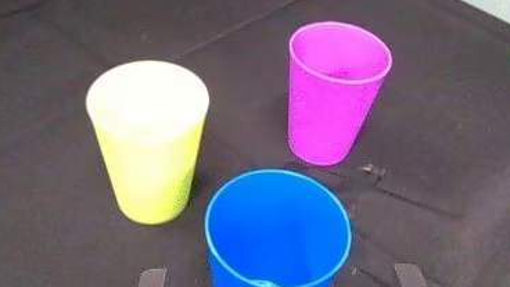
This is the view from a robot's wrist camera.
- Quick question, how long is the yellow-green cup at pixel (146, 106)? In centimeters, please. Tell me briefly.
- About 9.3cm, I think.
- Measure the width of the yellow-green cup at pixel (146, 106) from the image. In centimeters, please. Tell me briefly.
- 5.7cm wide.
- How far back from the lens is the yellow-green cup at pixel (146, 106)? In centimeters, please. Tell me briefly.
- Estimated at 31.9cm.
